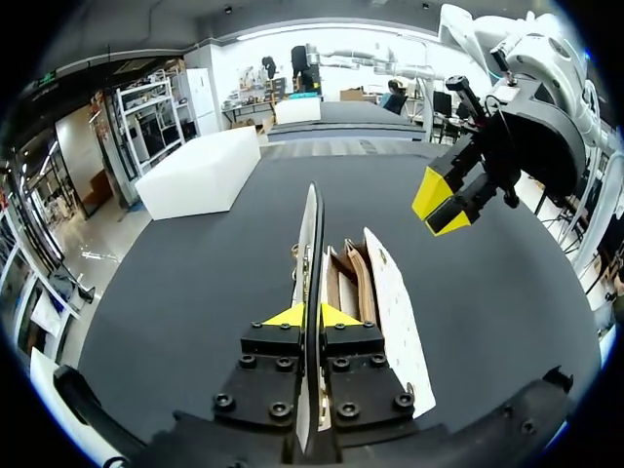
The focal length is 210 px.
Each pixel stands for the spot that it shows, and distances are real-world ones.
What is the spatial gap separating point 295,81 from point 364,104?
10.028 feet

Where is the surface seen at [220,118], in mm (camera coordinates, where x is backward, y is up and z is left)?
(-4498, 3025, 2410)

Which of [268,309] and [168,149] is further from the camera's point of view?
[168,149]

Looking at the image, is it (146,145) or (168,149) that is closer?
(146,145)

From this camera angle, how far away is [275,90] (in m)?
4.411

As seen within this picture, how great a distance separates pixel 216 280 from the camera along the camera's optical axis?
1.148 feet

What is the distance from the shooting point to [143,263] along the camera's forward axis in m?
0.396

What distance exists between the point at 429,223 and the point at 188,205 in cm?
56.9

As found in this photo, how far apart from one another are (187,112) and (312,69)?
3738 mm

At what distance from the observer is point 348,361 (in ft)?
0.221

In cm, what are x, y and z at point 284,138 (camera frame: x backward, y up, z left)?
(-116.4, 57.1, 16.7)

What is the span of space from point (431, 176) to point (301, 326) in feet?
0.504

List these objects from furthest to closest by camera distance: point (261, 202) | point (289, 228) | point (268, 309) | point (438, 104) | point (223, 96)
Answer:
point (223, 96) > point (438, 104) > point (261, 202) > point (289, 228) > point (268, 309)

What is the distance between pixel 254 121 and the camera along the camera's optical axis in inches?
188.66

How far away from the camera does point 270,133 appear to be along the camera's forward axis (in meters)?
1.177

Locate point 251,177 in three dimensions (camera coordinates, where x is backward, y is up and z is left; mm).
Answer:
(-670, 186, 207)

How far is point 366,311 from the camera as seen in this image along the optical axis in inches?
6.02

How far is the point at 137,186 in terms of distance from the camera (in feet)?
1.503

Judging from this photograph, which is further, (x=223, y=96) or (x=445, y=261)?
(x=223, y=96)

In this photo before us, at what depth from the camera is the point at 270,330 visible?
0.085 m

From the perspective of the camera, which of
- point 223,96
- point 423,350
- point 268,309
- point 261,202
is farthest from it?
point 223,96

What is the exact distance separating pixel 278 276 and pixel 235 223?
0.206 m

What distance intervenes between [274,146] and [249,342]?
0.974 m
